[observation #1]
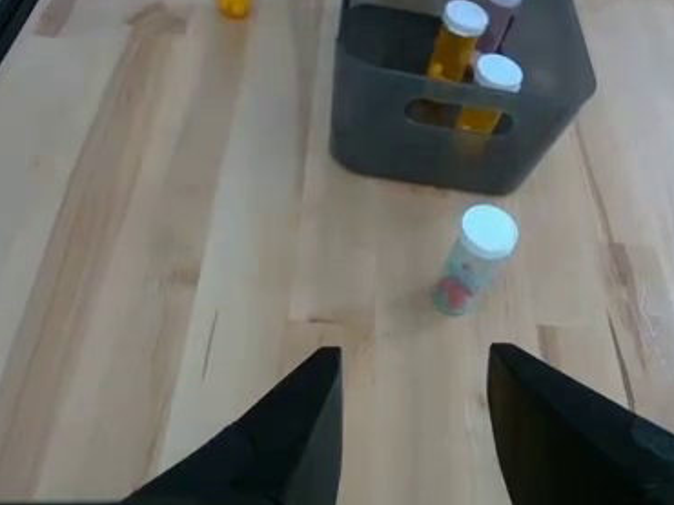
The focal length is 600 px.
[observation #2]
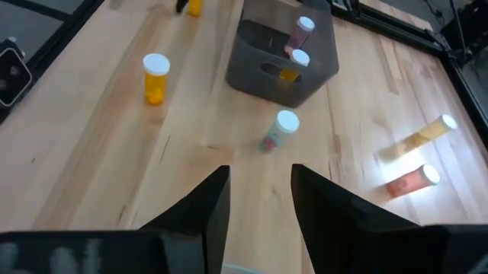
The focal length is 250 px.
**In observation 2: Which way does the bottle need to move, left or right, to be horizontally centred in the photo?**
right

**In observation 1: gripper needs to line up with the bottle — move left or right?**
right

